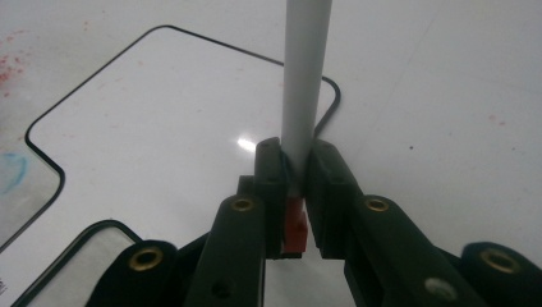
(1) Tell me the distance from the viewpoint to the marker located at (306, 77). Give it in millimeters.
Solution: 77 mm
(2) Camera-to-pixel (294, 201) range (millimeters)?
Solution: 102 mm
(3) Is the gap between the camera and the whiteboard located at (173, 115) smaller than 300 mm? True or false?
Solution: True
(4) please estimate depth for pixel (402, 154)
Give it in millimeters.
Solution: 167 mm
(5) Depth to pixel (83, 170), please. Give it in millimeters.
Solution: 191 mm
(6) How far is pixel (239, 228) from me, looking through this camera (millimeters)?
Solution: 63 mm
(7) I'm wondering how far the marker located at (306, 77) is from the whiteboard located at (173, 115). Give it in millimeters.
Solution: 154 mm
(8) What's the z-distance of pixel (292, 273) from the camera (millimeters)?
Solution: 140 mm
